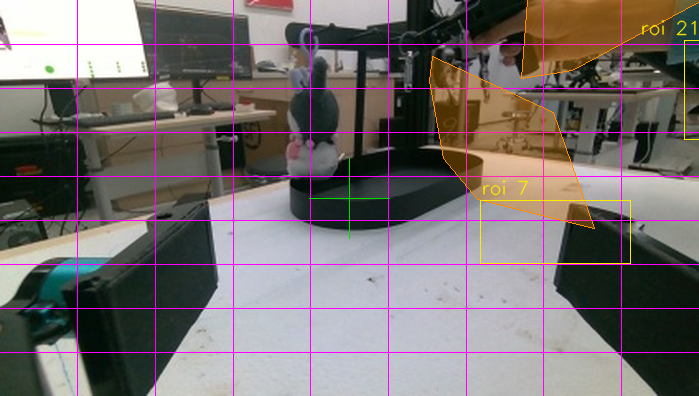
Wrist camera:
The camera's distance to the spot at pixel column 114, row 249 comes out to 0.30 m.
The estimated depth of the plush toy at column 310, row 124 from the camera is 0.37 m.
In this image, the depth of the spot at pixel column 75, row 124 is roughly 1.28 m.
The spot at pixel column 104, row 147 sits 2.21 m from the camera.
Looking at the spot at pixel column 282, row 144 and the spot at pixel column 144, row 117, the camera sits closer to the spot at pixel column 144, row 117.
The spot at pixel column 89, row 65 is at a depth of 1.40 m.
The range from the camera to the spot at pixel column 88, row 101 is 2.09 m.
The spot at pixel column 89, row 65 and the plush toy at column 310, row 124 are 1.49 m apart.
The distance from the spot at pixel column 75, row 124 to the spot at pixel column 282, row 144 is 1.11 m.
